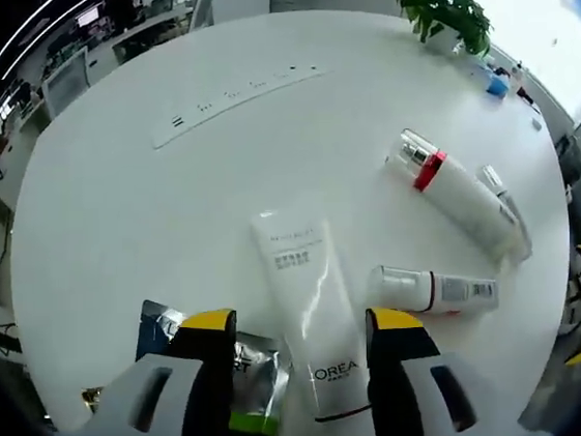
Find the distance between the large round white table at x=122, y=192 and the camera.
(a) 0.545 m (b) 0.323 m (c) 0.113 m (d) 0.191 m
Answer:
d
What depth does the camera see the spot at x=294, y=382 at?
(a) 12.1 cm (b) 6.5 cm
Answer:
a
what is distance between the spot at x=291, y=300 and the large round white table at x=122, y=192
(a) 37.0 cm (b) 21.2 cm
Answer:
b
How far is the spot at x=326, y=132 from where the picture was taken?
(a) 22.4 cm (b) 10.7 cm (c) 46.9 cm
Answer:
a
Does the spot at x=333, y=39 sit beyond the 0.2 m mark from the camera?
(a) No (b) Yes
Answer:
b
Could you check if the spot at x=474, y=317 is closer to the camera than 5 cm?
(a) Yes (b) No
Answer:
b
